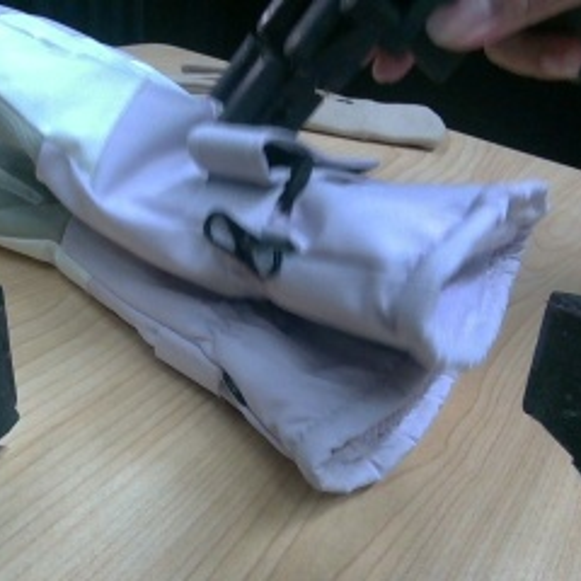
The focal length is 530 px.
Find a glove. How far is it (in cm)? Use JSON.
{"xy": [378, 257], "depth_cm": 12.6}
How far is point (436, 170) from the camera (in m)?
0.365
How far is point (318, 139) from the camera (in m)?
0.394
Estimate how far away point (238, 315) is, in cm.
16.6
